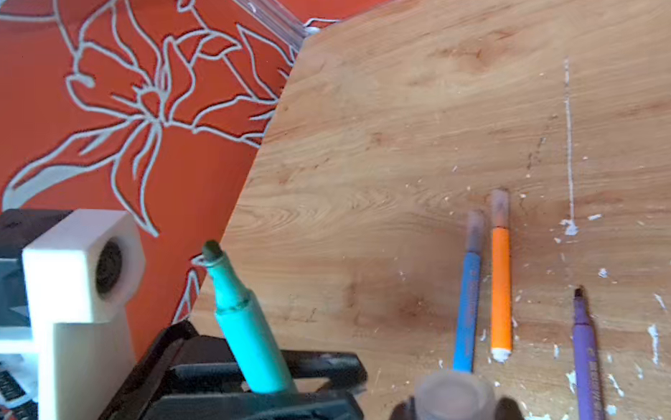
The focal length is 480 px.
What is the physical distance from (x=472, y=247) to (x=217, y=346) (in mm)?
243

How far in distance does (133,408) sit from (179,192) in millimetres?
613

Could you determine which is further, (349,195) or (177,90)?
(177,90)

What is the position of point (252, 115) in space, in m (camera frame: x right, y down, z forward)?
(-0.135, -0.158, 0.888)

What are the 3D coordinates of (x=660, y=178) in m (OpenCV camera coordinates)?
(0.240, -0.020, 0.313)

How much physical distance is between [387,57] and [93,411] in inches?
21.20

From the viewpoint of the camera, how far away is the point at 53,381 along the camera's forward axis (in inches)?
8.05

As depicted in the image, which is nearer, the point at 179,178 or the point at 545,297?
the point at 545,297

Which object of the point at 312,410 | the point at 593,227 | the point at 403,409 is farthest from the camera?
the point at 593,227

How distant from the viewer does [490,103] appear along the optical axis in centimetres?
47.7

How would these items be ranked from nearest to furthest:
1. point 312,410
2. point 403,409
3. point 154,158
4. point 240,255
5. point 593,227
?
1. point 403,409
2. point 312,410
3. point 593,227
4. point 240,255
5. point 154,158

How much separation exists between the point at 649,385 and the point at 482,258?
0.16 metres

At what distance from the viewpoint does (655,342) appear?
0.28 meters

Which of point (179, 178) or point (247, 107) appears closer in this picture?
point (179, 178)

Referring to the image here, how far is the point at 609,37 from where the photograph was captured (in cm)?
39.1

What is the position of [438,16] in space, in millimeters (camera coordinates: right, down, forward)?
(138, -245, 616)

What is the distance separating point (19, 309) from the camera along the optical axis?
0.20m

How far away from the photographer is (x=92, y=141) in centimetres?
74.4

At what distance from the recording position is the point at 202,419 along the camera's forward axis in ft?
0.68

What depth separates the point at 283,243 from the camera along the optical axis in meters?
0.67

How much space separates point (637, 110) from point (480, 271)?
0.605 feet

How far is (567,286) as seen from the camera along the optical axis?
0.34 metres

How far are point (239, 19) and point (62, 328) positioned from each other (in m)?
0.76
